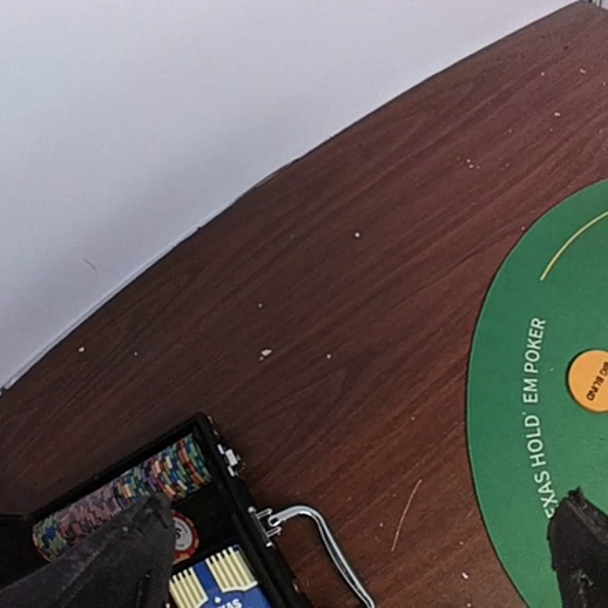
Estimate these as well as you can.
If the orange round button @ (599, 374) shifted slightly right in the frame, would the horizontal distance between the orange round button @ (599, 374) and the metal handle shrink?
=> no
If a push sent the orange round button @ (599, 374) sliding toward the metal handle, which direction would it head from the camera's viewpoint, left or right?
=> left
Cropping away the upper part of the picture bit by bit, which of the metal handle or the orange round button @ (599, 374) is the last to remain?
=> the metal handle
